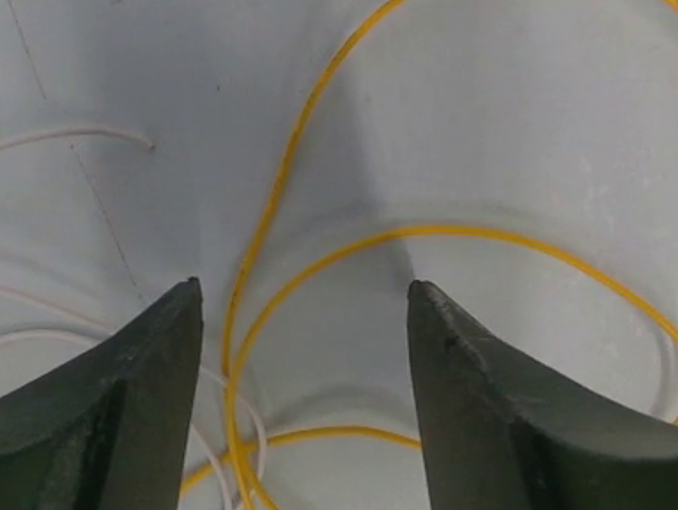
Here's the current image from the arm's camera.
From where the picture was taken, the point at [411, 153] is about 15.0 cm away.
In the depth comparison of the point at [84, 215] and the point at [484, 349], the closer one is the point at [484, 349].
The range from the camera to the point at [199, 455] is 16.9 cm.
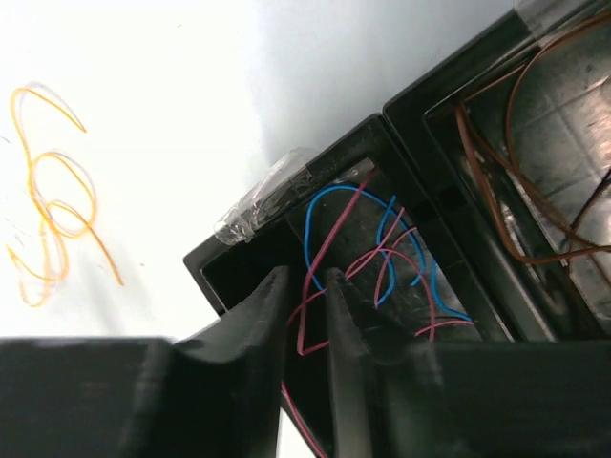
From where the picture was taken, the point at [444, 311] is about 20.5 cm away.
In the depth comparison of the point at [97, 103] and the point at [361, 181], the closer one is the point at [361, 181].
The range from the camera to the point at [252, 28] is 20.5 cm.
